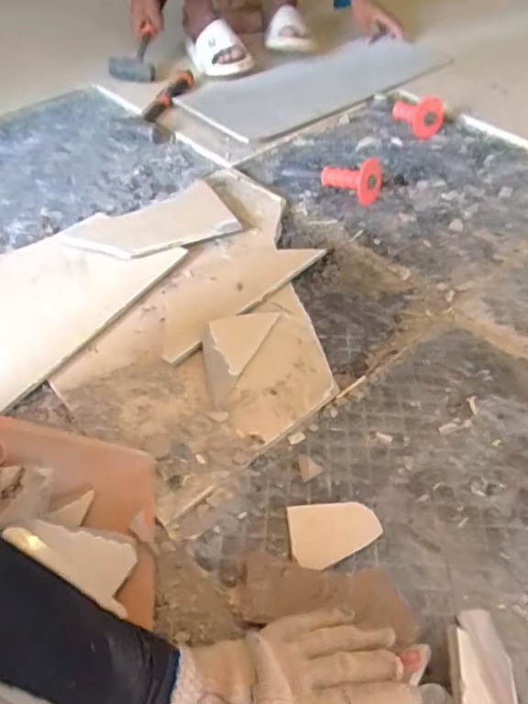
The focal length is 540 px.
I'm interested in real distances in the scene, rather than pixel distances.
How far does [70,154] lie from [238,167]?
354 mm

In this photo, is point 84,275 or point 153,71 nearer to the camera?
point 84,275

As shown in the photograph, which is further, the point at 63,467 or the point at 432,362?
the point at 432,362

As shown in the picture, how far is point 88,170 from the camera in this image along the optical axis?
1.04m

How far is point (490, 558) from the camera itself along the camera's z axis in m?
0.54

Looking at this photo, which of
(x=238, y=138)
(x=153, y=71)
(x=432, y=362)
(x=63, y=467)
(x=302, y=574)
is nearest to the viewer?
(x=302, y=574)

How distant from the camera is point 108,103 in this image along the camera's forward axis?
49.45 inches

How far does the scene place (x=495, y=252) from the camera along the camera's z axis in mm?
855

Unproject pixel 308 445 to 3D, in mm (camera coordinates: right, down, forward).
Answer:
(52, 109, 631)

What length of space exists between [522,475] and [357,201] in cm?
54.4

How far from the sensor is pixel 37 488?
1.663 feet

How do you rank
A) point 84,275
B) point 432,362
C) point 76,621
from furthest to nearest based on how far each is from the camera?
point 84,275 → point 432,362 → point 76,621

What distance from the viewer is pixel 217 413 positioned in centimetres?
64.7

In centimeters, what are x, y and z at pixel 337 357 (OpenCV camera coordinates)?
(9.7, 0.8, 71.5)

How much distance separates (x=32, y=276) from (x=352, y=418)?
49.6 cm

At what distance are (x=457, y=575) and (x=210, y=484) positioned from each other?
26.7 cm

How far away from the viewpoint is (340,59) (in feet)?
4.20

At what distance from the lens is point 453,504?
58.0 cm

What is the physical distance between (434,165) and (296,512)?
77.0 centimetres

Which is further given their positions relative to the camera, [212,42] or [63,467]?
[212,42]

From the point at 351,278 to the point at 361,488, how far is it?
352mm

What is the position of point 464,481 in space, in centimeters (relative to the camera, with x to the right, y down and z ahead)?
(22.1, 14.3, 59.9)

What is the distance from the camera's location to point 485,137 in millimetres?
1126
